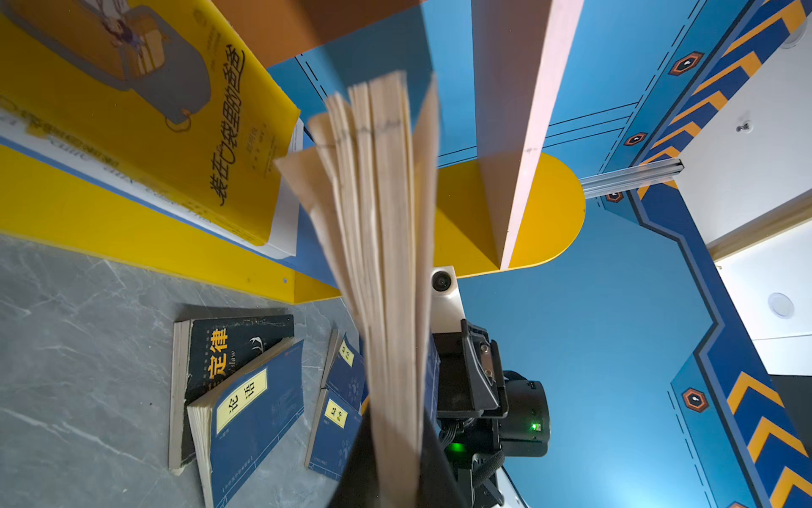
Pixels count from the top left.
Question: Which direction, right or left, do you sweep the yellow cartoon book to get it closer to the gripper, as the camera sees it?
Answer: Right.

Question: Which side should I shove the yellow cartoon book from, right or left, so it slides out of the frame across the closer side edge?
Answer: Right.

